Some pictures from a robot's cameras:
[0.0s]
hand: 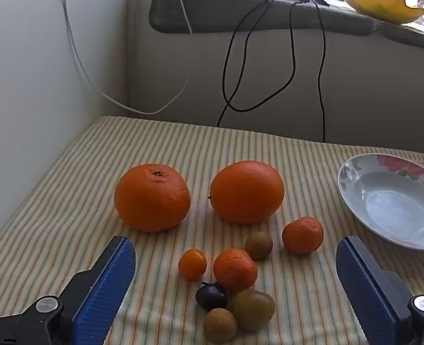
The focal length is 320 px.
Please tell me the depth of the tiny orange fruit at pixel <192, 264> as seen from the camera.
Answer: Along the camera's viewing axis, the tiny orange fruit at pixel <192, 264> is 0.249 meters out.
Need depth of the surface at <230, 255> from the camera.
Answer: Seen from the camera, the surface at <230, 255> lies at a depth of 0.244 meters.
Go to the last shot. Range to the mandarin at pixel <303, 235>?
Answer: The scene depth at the mandarin at pixel <303, 235> is 0.271 meters.
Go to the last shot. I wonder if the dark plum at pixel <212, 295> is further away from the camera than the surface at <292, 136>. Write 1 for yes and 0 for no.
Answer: 0
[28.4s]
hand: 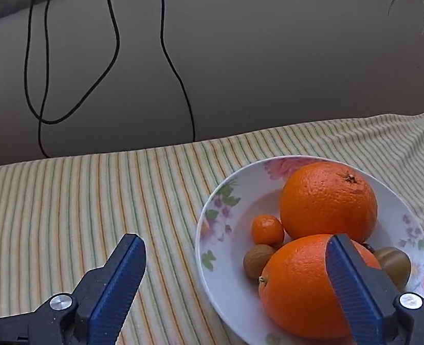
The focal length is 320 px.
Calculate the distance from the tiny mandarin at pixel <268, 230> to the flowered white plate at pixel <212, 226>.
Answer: From the tiny mandarin at pixel <268, 230> to the flowered white plate at pixel <212, 226> it is 0.040 meters.
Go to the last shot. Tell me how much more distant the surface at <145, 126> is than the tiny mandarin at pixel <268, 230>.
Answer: The surface at <145, 126> is more remote from the camera than the tiny mandarin at pixel <268, 230> by 0.244 meters.
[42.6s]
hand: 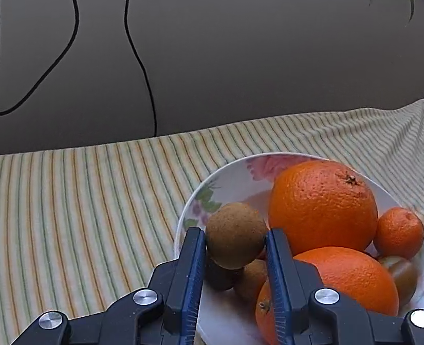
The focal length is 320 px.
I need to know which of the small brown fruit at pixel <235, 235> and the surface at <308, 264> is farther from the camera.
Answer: Between the surface at <308, 264> and the small brown fruit at pixel <235, 235>, the one that lies farther from the camera is the small brown fruit at pixel <235, 235>.
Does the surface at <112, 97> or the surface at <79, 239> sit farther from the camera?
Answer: Of the surface at <112, 97> and the surface at <79, 239>, the one sitting further away is the surface at <112, 97>.
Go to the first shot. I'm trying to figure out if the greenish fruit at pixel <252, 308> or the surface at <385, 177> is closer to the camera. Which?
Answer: In the depth comparison of the greenish fruit at pixel <252, 308> and the surface at <385, 177>, the closer one is the greenish fruit at pixel <252, 308>.
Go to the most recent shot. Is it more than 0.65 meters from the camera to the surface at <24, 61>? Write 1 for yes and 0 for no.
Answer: 0
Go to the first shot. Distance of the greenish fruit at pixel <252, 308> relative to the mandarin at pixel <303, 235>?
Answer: A string stretched from the mandarin at pixel <303, 235> to the greenish fruit at pixel <252, 308> would measure 0.088 meters.
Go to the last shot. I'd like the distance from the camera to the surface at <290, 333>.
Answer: The surface at <290, 333> lies at roughly 0.069 meters from the camera.
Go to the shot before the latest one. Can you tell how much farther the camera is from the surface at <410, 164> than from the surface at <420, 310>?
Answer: Taking the surface at <420, 310> as the reference, the surface at <410, 164> is farther away by 0.252 meters.
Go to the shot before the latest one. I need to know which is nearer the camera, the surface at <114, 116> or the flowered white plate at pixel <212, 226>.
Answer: Comparing the surface at <114, 116> with the flowered white plate at pixel <212, 226>, the nearer to the camera is the flowered white plate at pixel <212, 226>.
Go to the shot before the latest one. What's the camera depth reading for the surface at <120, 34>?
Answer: The surface at <120, 34> appears at a camera distance of 0.352 meters.
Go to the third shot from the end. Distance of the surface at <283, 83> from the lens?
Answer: The surface at <283, 83> appears at a camera distance of 0.561 meters.
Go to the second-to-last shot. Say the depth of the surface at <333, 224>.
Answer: From where the picture was taken, the surface at <333, 224> is about 0.191 meters away.
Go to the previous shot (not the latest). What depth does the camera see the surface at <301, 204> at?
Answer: The surface at <301, 204> sits 0.203 meters from the camera.
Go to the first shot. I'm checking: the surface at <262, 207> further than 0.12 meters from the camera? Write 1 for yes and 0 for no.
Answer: 1
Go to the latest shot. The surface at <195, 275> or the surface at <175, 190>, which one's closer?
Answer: The nearer to the camera, of the surface at <175, 190> and the surface at <195, 275>, is the surface at <195, 275>.
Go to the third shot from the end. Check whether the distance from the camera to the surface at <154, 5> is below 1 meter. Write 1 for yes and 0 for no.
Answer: 1
